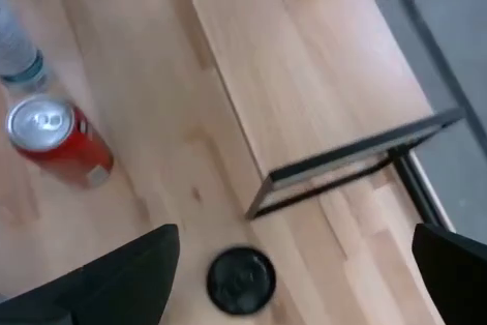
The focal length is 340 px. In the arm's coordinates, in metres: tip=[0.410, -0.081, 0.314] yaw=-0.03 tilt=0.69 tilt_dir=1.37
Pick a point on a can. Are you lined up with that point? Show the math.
Can: pixel (52, 134)
Spot straight below the gripper: (257, 272)
Offset right in the image ≈ -0.181 m
Offset up in the image ≈ 0.115 m
Image right, in the arm's axes = (cos(yaw), sin(yaw)) = (cos(-0.03), sin(-0.03)) = (1.000, -0.030)
Image up, in the arm's axes = (-sin(yaw), cos(yaw)) = (0.030, 1.000)
Move = offset right × image right + offset up × image up = -0.181 × (1.000, -0.030) + 0.115 × (0.030, 1.000) = (-0.178, 0.120) m
Goal = tip + move = (0.410, -0.081) + (-0.178, 0.120) = (0.232, 0.039) m
Distance to move = √((-0.178)² + 0.120²) = 0.215 m
Lined up (within 0.02 m)? 0.215 ≥ 0.02, so no
